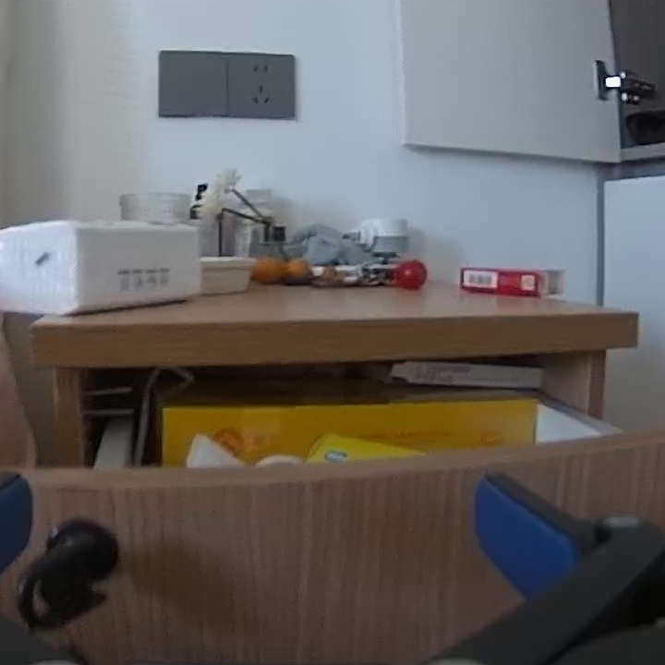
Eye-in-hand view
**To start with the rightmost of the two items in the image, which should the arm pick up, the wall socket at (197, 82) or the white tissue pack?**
the wall socket

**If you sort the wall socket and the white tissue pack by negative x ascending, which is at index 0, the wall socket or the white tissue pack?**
the wall socket

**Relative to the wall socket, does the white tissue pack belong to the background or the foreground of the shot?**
the foreground

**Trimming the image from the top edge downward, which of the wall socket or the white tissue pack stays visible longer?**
the white tissue pack

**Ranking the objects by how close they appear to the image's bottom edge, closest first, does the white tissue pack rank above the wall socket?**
yes

